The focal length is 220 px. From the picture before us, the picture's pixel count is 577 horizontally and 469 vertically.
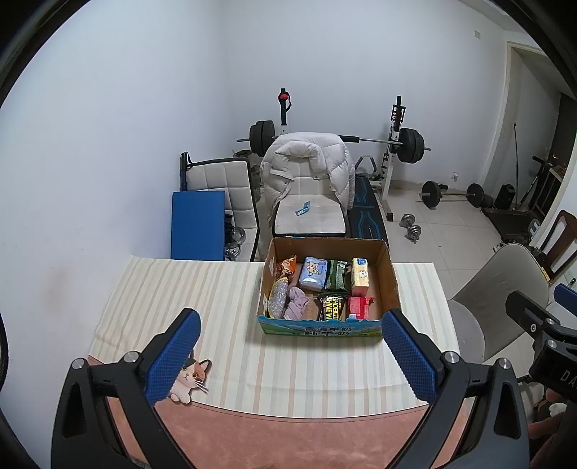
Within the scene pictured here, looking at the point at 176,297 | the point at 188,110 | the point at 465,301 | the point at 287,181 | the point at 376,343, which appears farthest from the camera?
the point at 287,181

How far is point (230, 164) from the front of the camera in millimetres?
1078

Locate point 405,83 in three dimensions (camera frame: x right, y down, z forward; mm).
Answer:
(1041, -1454, 1429)

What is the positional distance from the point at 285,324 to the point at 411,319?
369 mm

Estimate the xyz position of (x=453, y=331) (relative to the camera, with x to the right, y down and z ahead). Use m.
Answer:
(0.491, 0.267, 0.494)

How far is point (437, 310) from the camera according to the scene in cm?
55.2

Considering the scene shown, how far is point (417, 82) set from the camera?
139.1 cm

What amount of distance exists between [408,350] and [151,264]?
34.49 inches

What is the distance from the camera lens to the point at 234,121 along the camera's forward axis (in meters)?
1.80

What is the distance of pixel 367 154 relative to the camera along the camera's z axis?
1991mm

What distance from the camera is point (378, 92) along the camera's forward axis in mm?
1548

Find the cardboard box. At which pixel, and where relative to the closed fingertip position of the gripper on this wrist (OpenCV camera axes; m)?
(391, 277), offset (0.265, 0.060, 0.410)

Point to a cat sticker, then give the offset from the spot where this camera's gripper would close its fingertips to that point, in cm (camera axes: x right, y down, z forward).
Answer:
[190, 378], offset (-26.0, 31.9, 32.1)

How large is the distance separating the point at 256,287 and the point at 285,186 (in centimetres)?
93.2

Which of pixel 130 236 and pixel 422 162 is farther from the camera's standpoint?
pixel 422 162

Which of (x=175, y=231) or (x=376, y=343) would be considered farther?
(x=175, y=231)

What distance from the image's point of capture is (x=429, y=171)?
2041 mm

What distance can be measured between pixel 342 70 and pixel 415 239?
63.15 inches

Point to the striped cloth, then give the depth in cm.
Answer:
[180,288], 65.4 cm

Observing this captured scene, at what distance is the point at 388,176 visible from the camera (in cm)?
189.4
